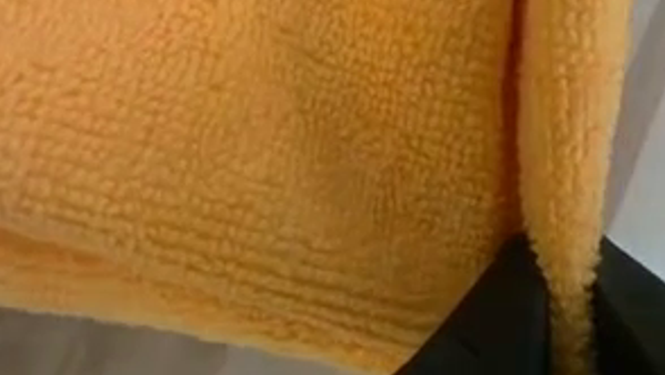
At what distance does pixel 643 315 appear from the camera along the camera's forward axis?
0.073m

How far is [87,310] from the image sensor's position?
105 mm

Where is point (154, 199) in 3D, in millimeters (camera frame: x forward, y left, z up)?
(103, 22, -1)

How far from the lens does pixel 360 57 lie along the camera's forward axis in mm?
107

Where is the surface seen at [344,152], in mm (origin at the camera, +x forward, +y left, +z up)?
(107, -2, 5)

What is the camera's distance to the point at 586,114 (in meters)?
0.092

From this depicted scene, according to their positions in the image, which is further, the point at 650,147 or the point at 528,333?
the point at 650,147

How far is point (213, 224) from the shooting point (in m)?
0.104

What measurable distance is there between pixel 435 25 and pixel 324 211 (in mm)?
31

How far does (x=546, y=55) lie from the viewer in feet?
0.309

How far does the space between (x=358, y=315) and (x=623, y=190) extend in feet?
0.182

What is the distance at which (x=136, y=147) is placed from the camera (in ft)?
0.338

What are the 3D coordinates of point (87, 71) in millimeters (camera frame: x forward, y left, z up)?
(103, 31, 15)

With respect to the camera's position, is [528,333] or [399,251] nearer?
[528,333]

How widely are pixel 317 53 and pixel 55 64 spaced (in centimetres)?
3.4

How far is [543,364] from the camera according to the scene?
71mm

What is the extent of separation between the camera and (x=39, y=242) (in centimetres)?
10.4

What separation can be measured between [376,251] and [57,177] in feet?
0.138

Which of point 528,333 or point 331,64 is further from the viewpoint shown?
point 331,64

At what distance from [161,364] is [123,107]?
39 millimetres
